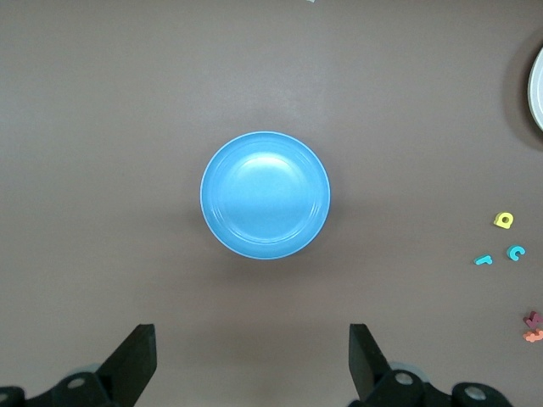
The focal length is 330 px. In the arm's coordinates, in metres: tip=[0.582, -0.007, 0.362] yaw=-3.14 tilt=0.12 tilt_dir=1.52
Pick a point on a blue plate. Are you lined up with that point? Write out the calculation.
Blue plate: at (265, 195)
Spot straight below the gripper: (268, 200)
Gap right in the picture ≈ -0.006 m
Gap up in the picture ≈ 0.008 m
Picture right, in the arm's axes = (cos(yaw), sin(yaw)) = (cos(-3.14), sin(-3.14)) = (-1.000, -0.002)
Picture up, in the arm's axes = (-sin(yaw), cos(yaw)) = (0.002, -1.000)
Move = gap right × picture right + gap up × picture up = -0.006 × (-1.000, -0.002) + 0.008 × (0.002, -1.000) = (0.006, -0.008) m
Goal = tip + move = (0.582, -0.007) + (0.006, -0.008) = (0.588, -0.015) m
Length of the move = √(0.006² + (-0.008)²) = 0.010 m
Lined up (within 0.02 m)? 0.010 < 0.02, so yes
